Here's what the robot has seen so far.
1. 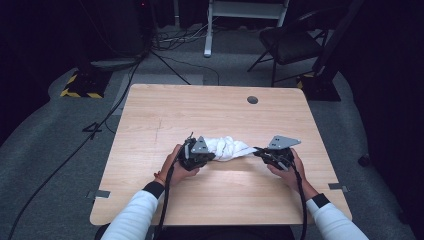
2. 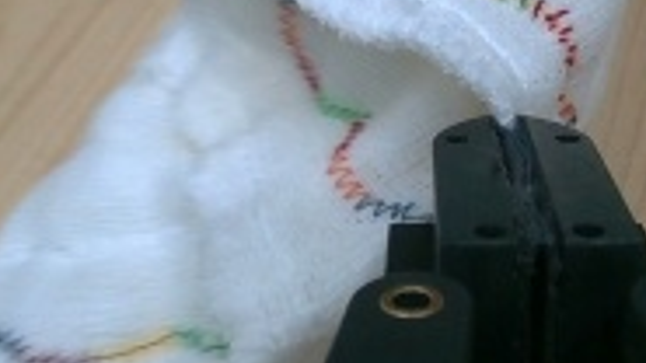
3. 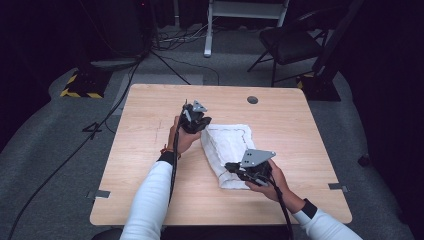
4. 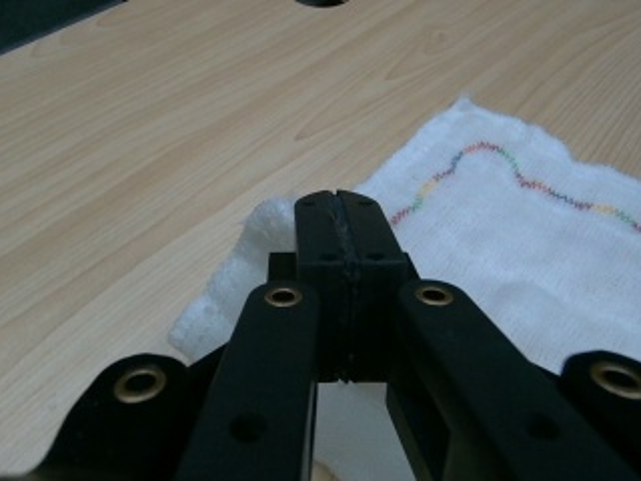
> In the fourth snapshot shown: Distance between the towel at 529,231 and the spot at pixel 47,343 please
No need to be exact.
About 21 cm.
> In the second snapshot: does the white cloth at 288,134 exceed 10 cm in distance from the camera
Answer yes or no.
Yes.
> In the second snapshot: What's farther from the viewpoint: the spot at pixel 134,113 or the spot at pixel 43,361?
The spot at pixel 134,113.
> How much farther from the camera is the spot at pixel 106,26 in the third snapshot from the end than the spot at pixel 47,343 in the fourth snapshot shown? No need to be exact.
4 cm.
